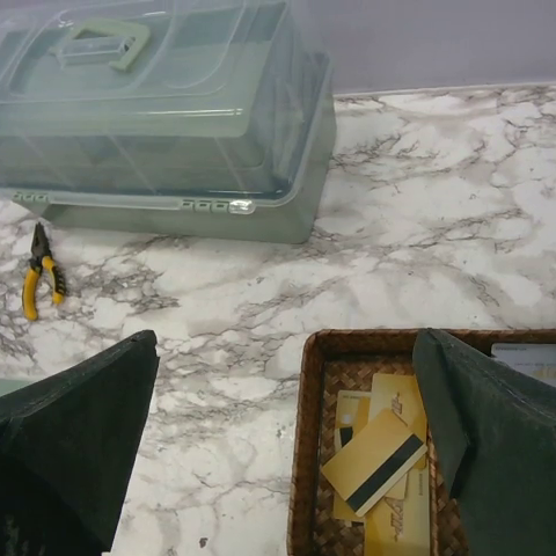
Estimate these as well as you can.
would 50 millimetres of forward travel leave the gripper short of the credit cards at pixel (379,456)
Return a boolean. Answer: true
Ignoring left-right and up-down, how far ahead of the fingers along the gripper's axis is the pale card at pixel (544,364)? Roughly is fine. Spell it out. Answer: one hundred sixteen millimetres
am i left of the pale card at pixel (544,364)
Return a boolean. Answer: true
